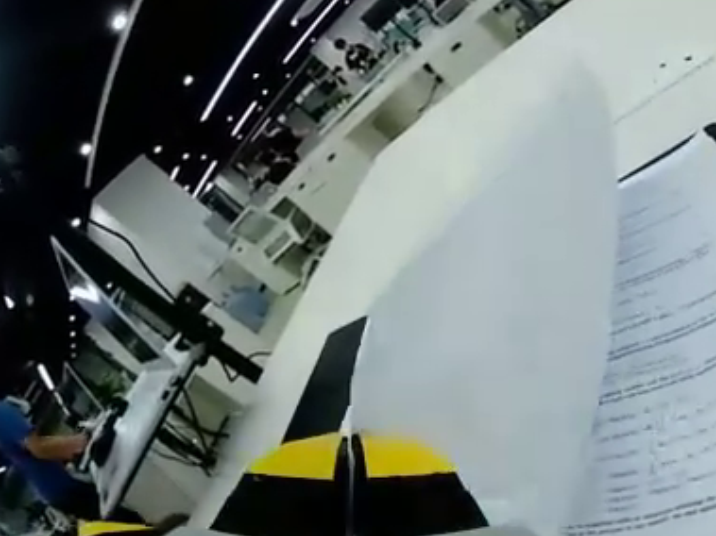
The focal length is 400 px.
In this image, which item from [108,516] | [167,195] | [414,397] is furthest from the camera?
[167,195]

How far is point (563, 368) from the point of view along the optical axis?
0.651ft

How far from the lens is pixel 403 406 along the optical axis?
0.976 ft

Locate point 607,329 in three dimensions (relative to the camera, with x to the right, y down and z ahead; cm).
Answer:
(13.9, 3.4, 18.9)

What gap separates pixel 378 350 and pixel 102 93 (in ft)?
12.325

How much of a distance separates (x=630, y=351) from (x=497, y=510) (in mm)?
105

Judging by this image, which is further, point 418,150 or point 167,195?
point 167,195

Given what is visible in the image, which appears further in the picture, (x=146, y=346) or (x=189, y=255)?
(x=189, y=255)

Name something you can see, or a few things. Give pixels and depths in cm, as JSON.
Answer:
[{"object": "lifted page", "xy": [497, 293], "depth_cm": 29.6}]

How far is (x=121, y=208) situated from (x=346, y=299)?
177.08 inches

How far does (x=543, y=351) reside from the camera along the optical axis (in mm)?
220

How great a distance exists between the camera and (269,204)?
10.799ft

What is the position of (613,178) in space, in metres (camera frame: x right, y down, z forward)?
(0.205, -0.071, 0.268)

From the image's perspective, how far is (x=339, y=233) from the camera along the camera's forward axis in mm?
847

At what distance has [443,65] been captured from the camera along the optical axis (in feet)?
6.719

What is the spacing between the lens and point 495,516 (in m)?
0.166

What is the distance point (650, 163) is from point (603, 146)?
0.234 feet

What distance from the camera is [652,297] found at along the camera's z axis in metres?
0.174
